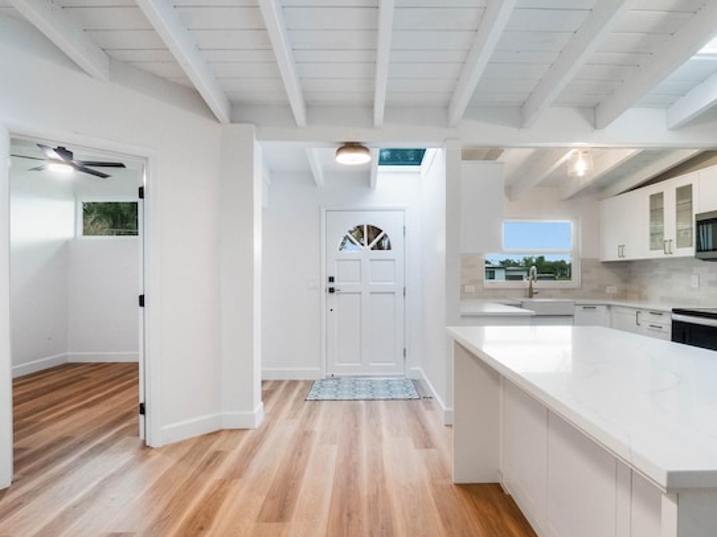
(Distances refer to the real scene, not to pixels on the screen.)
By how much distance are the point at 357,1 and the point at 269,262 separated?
10.2 feet

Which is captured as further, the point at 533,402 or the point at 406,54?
the point at 406,54

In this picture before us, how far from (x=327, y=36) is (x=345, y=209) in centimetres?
249

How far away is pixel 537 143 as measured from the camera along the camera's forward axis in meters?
3.21

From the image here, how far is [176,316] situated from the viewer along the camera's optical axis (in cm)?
294

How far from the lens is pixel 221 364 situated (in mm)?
3151

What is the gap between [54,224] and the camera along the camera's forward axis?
5.34m

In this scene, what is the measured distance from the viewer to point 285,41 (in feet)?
7.32

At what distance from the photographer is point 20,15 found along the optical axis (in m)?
2.33

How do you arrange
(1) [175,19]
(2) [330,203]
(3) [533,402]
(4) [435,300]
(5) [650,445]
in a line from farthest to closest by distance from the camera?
(2) [330,203] > (4) [435,300] > (1) [175,19] > (3) [533,402] > (5) [650,445]

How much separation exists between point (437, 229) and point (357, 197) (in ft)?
4.65

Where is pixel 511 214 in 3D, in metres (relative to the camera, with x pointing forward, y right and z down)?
(5.34, 1.97, -0.69)

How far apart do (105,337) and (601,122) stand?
19.6ft

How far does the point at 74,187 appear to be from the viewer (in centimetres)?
554

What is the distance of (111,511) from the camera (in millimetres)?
2031

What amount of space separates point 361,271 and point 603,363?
3520 mm

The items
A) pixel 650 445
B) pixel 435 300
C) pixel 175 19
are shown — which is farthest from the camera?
pixel 435 300

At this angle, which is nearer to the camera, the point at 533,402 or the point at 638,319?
the point at 533,402

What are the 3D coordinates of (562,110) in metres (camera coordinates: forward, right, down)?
(3.19, 1.57, -1.21)

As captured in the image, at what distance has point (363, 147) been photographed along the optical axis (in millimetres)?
3358

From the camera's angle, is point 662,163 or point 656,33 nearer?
point 656,33

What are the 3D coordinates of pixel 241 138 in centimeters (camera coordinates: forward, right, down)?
(320, -88, -98)

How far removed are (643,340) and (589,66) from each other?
180 cm
